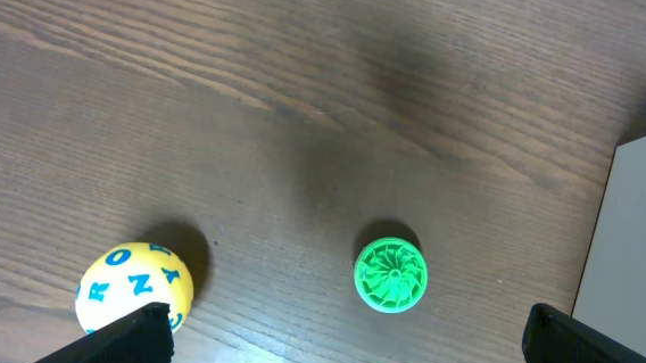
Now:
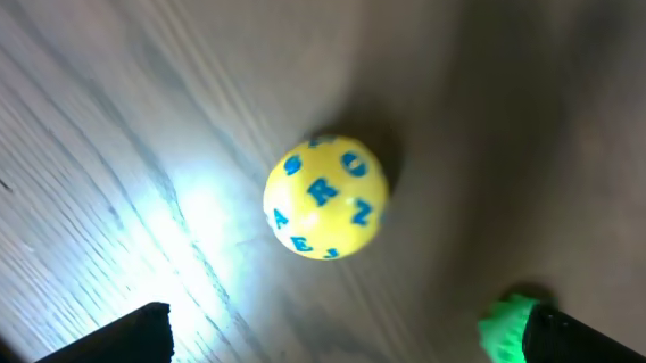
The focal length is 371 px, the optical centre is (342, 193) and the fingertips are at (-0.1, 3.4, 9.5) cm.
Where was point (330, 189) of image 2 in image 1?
[102, 285]
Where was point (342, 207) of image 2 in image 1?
[117, 290]
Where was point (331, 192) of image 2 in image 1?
[104, 287]
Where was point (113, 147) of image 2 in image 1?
out of view
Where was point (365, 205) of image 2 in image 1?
[140, 276]
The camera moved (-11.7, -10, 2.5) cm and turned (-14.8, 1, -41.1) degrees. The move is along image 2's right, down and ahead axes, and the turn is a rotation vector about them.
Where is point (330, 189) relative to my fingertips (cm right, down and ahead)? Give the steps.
Same point in image 1: (102, 285)
Lens distortion: small
With the camera's turn undone = (102, 285) rotated by (14.8, -1, 41.1) degrees = (118, 7)
Disparity in x = 118 - 330 = -212 px
Pixels from centre = 118 - 342 = -224 px
Depth = (focal length * move right - pixels from centre * move ahead) / disparity = (371 * (-11.7) - (-224) * 2.5) / (-212) = (-4340.7 - (-560)) / (-212) = -3780.7 / (-212) = 17.8 cm
Right of the camera = (x - centre x) * depth / focal length = (330 - 342) * 17.8 / 371 = -0.6 cm
Down from the camera = (y - centre y) * depth / focal length = (189 - 193) * 17.8 / 371 = -0.2 cm
Offset = (right, down, depth) - fingertips = (-0.6, -0.2, 17.8) - (-0.1, 3.4, 9.5) = (-0.5, -3.6, 8.3) cm
Between the fingers? no
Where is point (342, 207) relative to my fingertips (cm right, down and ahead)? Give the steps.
Same point in image 1: (117, 290)
Lens distortion: small
With the camera's turn undone = (117, 290) rotated by (14.8, -1, 41.1) degrees = (128, 22)
Disparity in x = 128 - 342 = -214 px
Pixels from centre = 128 - 342 = -214 px
Depth = (focal length * move right - pixels from centre * move ahead) / disparity = (371 * (-11.7) - (-214) * 2.5) / (-214) = (-4340.7 - (-535)) / (-214) = -3805.7 / (-214) = 17.8 cm
Right of the camera = (x - centre x) * depth / focal length = (342 - 342) * 17.8 / 371 = 0.0 cm
Down from the camera = (y - centre y) * depth / focal length = (207 - 193) * 17.8 / 371 = 0.7 cm
Offset = (right, down, depth) - fingertips = (0.0, 0.7, 17.8) - (-0.1, 3.4, 9.5) = (0.1, -2.7, 8.3) cm
Between the fingers? no
